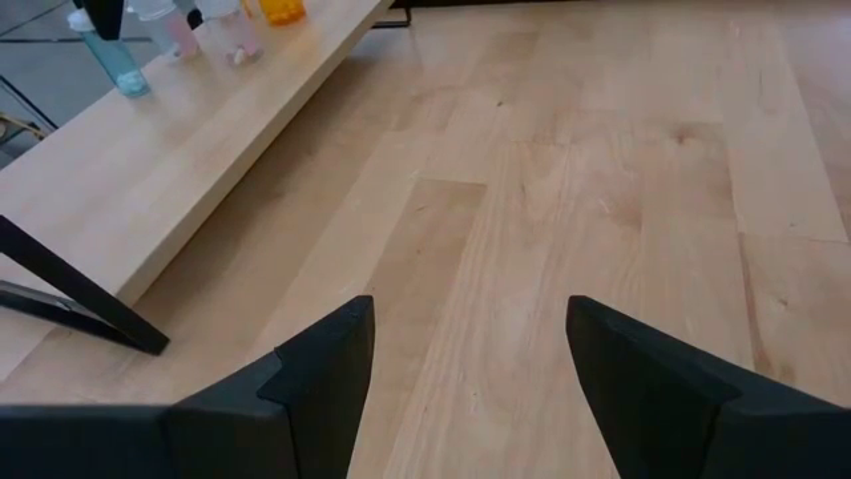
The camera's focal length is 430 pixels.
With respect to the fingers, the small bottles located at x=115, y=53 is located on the left.
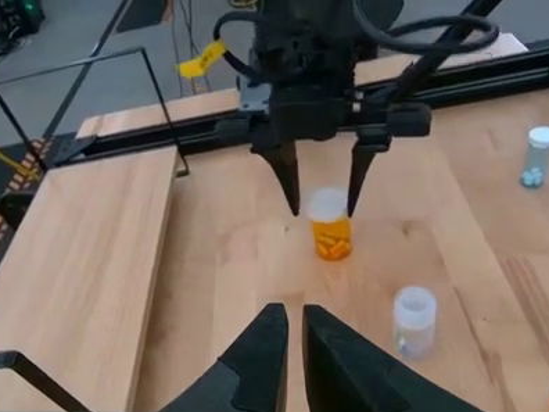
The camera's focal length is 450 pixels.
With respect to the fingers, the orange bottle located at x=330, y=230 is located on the right.
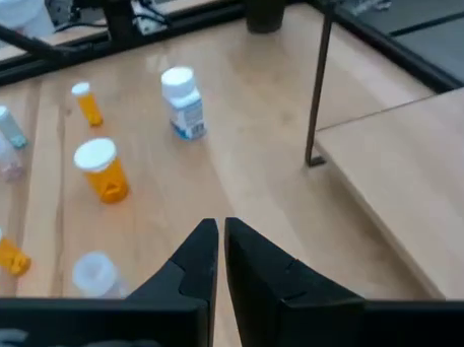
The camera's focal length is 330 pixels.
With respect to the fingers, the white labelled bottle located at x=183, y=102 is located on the left.
